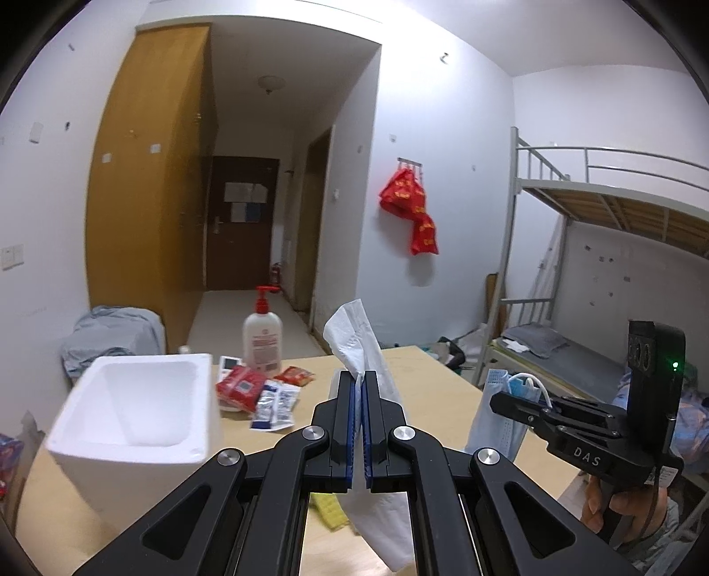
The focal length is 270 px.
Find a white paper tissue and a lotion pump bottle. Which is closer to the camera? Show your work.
White paper tissue: pixel (354, 336), depth ≈ 13.0 cm
Lotion pump bottle: pixel (262, 341), depth ≈ 52.1 cm
Depths: 13.0 < 52.1
Closer: white paper tissue
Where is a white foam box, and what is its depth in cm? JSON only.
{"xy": [132, 412], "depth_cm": 25.6}
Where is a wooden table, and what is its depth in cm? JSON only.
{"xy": [425, 380], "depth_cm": 61.8}
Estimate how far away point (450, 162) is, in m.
1.83
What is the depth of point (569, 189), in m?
1.01
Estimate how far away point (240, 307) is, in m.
3.25
